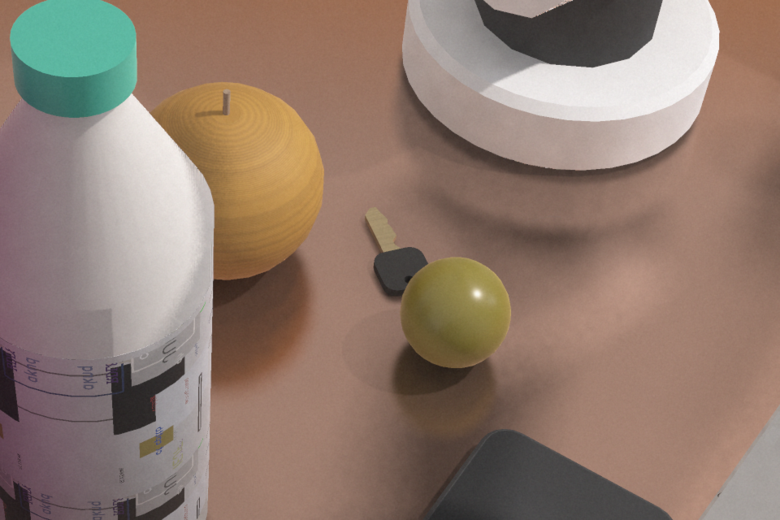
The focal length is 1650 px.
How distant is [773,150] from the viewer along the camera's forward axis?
2.284 ft

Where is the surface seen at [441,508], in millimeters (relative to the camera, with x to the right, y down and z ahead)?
(17, 83, 549)

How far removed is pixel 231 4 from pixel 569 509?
29.3cm

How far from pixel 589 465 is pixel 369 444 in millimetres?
77

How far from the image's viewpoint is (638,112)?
656mm

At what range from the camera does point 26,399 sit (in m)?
0.452

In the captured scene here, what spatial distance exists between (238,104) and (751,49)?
0.269 m

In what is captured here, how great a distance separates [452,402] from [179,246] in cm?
18.6

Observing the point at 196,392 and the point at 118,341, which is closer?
the point at 118,341

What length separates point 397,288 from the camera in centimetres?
62.0

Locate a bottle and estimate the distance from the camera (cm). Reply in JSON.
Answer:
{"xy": [99, 284], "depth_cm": 42.0}

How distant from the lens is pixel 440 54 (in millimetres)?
667

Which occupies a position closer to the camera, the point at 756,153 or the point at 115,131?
the point at 115,131

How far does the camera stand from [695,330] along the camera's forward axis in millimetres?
624

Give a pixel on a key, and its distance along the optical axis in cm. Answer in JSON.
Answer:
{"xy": [392, 256], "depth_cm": 63.0}

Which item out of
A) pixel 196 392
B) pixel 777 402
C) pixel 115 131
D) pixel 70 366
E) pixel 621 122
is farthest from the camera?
pixel 621 122

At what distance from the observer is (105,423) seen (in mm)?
458

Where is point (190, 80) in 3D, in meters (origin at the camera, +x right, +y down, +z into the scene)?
(-0.084, -0.075, 0.692)

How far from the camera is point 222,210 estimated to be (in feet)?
1.877
